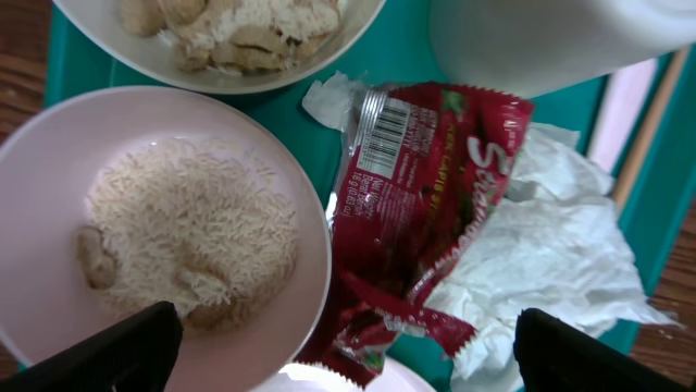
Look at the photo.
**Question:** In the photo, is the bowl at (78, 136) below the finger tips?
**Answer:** no

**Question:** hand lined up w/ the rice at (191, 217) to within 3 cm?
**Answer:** no

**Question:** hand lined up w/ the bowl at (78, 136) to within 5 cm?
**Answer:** no

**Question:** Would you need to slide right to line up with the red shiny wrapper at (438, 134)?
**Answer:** yes

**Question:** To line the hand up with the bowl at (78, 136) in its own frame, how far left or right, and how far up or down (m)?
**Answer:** 0.096 m to the left, 0.037 m up

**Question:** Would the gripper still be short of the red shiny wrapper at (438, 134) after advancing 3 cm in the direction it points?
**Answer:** yes

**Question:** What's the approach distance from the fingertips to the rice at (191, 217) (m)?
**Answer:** 0.064 m

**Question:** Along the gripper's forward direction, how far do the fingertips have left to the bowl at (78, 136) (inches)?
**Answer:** 2.0 in

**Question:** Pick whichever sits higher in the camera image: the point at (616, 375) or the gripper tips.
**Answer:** the gripper tips

